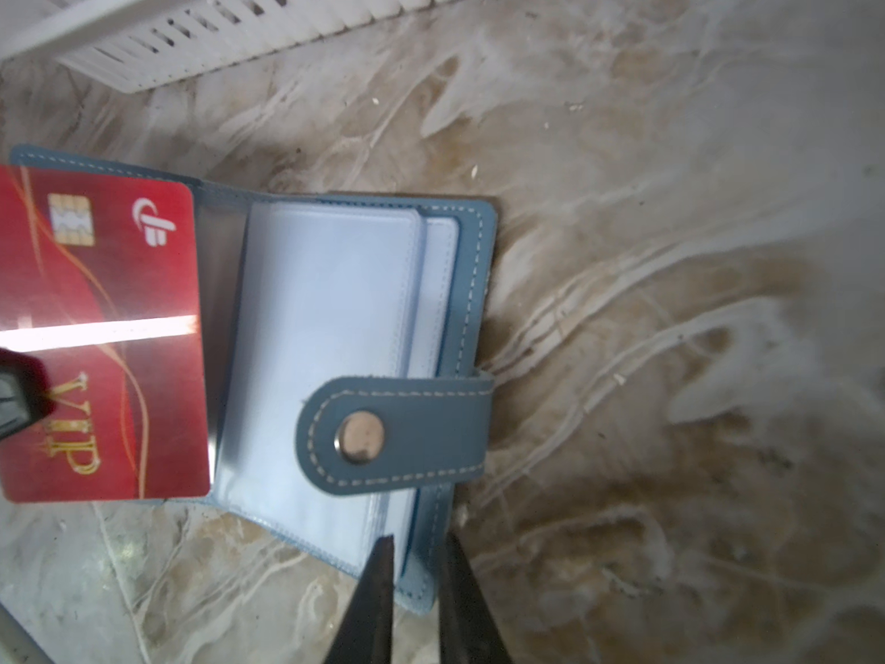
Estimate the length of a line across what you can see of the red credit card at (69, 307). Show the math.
True size ≈ 8.5 cm
Edge pixels: (61, 171), (82, 500)
Size in pixels = √((82 - 61)² + (500 - 171)²) = 330 px
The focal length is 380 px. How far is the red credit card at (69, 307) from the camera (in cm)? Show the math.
Depth = focal length · true size / size in pixels = 380 · 8.5 / 330 = 9.8 cm
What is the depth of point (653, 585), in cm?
8.6
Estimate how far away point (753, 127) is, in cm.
8.0
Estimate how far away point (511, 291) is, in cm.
10.0
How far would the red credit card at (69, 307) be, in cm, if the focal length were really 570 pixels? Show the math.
Depth = focal length · true size / size in pixels = 570 · 8.5 / 330 = 14.7 cm
